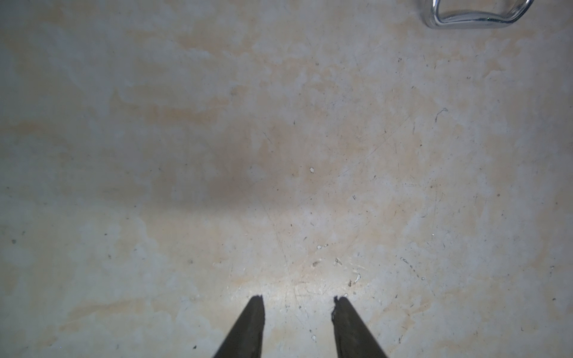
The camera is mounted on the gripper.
the bare worktop at (279,155) depth (centimetres) = 16
real distance the bare worktop at (279,155) to the spot at (351,256) (centimetres) = 10
the spot at (316,178) depth estimate (centimetres) = 17
measured distance the spot at (296,34) to the spot at (211,236) (centimetres) = 16
sensor-to-spot at (446,336) distance (centimetres) = 20
depth reading for the spot at (193,228) (centimetres) = 16
the spot at (351,256) distance to camera (centimetres) = 18
